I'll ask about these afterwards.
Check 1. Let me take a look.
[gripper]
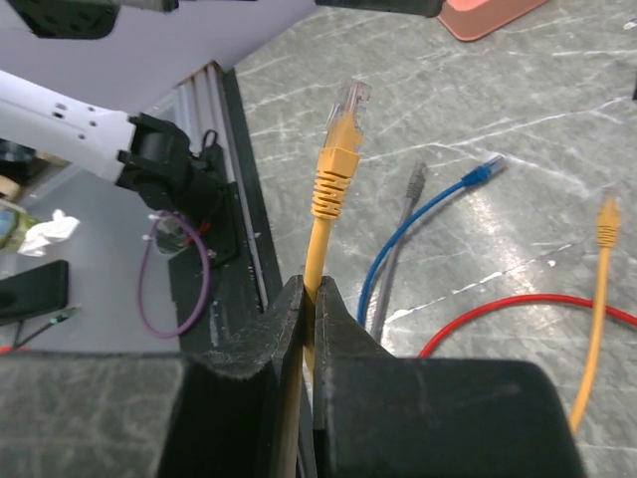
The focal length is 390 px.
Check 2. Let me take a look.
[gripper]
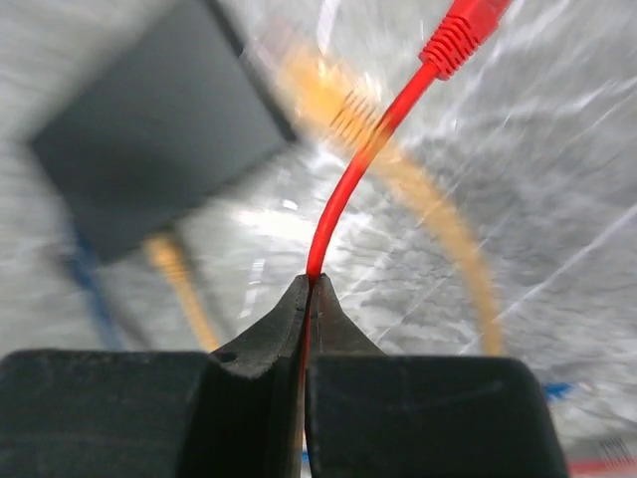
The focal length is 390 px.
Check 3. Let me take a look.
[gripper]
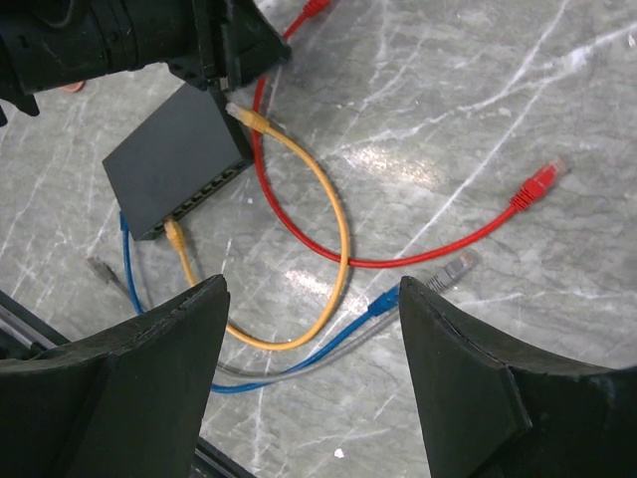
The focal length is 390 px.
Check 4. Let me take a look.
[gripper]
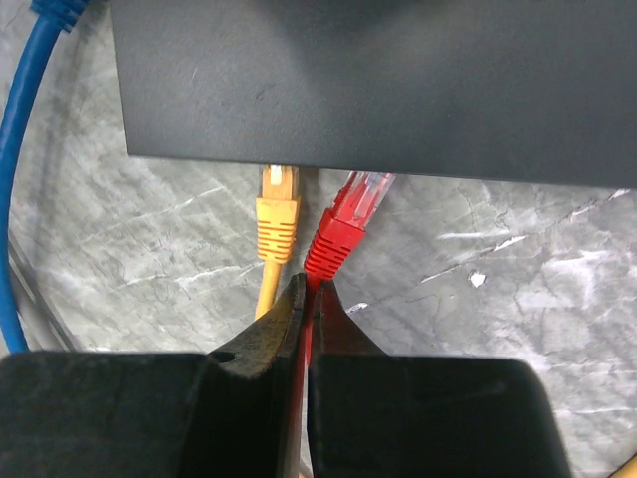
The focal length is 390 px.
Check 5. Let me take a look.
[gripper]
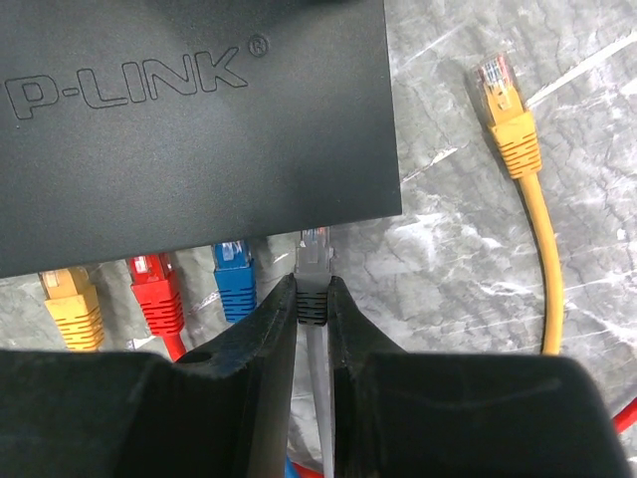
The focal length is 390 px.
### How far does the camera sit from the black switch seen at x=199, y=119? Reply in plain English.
Estimated at 109mm.

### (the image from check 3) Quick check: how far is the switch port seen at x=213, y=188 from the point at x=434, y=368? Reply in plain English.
Straight line: 326mm.

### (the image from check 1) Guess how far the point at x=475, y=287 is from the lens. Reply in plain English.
Approximately 355mm.

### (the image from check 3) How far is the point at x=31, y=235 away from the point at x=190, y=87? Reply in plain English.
It's about 338mm.

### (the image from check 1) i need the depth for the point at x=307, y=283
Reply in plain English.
That's 130mm.

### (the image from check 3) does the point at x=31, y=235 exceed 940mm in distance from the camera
No.

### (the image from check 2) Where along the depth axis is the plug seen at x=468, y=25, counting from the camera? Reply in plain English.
Maybe 121mm.

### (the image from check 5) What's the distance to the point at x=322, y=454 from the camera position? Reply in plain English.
172mm from the camera.

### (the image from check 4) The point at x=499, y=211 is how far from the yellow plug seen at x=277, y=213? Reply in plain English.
77mm or so.

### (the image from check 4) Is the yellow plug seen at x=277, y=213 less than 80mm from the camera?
No.

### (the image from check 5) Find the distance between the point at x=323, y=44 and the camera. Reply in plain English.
Roughly 106mm from the viewpoint.

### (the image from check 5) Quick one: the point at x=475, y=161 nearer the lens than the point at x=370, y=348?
No.

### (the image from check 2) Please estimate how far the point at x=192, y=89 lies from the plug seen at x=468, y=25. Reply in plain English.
Approximately 151mm.

